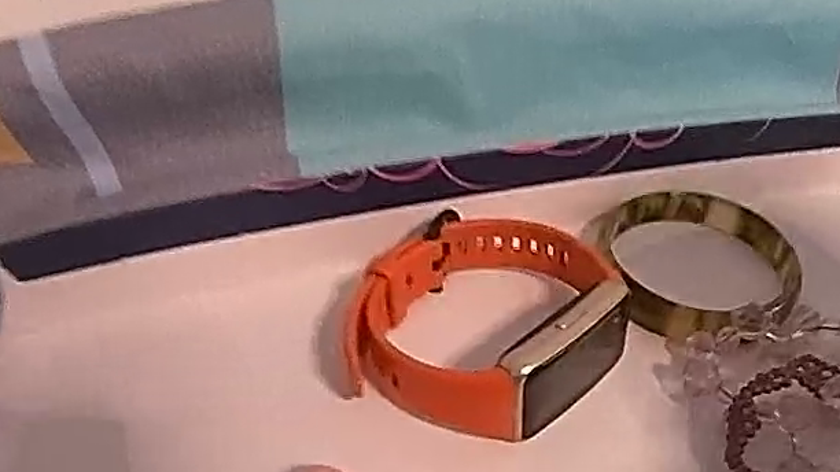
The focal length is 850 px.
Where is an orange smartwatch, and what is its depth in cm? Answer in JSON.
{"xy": [574, 349], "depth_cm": 19.2}
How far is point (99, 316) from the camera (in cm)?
20.9
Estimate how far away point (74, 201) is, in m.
0.276
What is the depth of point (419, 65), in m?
0.298
